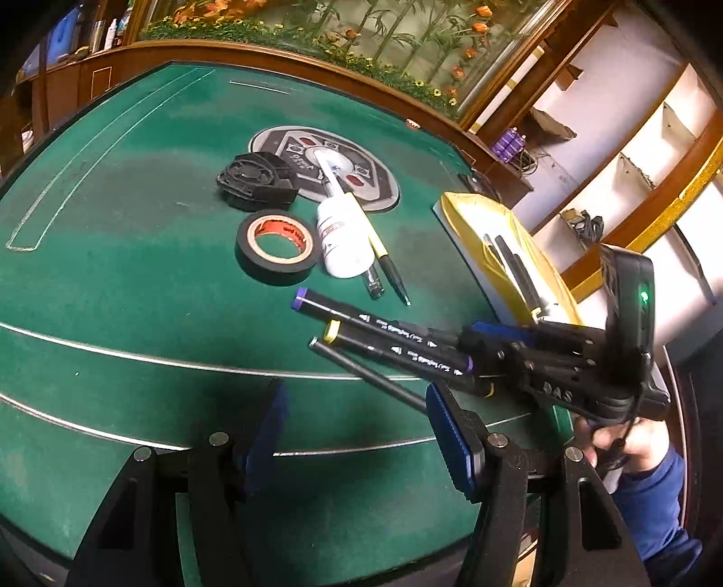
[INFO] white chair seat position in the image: White chair seat not found.
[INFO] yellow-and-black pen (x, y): (x=384, y=258)
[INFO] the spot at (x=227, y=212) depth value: 19 centimetres.
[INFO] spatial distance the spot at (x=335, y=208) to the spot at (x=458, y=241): 18 centimetres.
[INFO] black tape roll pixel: (x=274, y=246)
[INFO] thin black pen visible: Y.
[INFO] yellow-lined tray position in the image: (x=457, y=212)
